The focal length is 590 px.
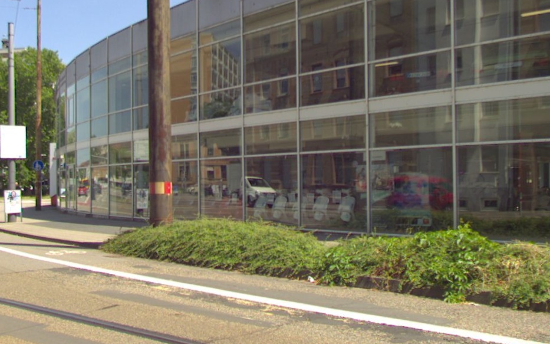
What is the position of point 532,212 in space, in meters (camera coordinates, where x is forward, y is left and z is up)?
(17.89, -7.21, -1.13)

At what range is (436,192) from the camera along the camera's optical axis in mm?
14492

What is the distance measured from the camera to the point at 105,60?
22.7m

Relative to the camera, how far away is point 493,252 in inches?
325

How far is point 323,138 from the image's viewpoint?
1642 centimetres

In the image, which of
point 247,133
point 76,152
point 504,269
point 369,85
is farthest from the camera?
point 76,152

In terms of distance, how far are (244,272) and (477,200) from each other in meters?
15.1

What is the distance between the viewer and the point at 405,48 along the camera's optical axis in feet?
70.6

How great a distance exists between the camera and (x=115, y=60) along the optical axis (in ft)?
72.7

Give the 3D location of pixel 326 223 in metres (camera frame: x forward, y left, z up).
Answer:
(15.98, -1.31, -1.33)

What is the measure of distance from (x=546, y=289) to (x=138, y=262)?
734cm

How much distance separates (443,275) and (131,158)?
15220mm

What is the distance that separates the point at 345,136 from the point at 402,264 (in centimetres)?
773

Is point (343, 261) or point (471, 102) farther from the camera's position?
point (471, 102)

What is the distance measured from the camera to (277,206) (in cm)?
1698

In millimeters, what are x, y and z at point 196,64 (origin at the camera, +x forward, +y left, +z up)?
(22585, 3073, 4056)

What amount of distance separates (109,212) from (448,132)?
1368 centimetres

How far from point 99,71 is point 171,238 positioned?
45.1 ft

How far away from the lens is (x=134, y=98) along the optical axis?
85.7 feet

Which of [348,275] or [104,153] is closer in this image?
[348,275]

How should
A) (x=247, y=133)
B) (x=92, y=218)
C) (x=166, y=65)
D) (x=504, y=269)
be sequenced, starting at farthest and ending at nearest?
1. (x=92, y=218)
2. (x=166, y=65)
3. (x=247, y=133)
4. (x=504, y=269)

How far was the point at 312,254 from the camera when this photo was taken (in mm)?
9786

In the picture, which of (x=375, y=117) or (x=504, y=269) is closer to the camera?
(x=504, y=269)
